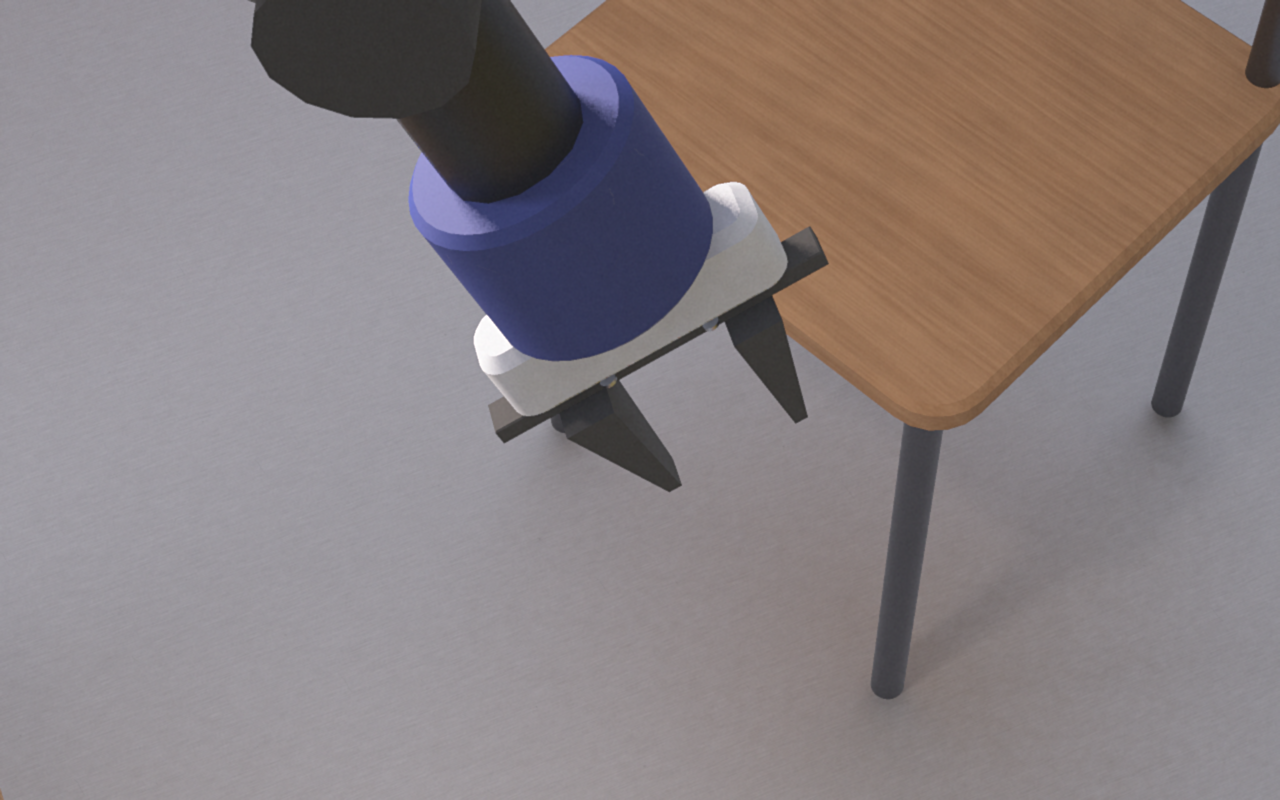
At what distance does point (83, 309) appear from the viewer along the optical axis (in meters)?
2.316

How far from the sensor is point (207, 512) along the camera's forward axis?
2.197 m

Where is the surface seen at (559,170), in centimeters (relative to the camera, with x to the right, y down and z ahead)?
(-2.1, -6.0, 65.0)

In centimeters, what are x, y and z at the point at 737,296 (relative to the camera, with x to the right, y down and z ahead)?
(2.7, -2.9, 70.2)

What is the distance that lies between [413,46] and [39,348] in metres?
1.763

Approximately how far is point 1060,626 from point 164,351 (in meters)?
0.844

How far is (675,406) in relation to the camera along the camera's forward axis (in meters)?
2.245

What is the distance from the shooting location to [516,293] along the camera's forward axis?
662 mm

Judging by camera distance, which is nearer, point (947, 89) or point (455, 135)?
point (455, 135)

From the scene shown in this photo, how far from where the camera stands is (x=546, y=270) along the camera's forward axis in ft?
2.145

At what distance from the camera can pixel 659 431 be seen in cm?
223.1

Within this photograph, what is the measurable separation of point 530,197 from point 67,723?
5.071ft

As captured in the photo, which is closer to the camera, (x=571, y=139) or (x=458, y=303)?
(x=571, y=139)

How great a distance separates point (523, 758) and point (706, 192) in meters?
1.413

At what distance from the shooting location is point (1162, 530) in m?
2.166

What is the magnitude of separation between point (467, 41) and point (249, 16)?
1.956 m

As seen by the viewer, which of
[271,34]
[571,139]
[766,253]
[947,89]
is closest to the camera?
[271,34]

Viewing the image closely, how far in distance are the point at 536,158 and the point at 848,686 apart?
4.896 feet

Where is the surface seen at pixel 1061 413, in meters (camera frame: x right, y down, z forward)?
(0.377, 0.012, 2.232)

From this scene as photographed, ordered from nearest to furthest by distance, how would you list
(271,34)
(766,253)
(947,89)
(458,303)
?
(271,34) → (766,253) → (947,89) → (458,303)

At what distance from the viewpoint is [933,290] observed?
174.9 centimetres

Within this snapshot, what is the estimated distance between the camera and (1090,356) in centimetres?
226.3
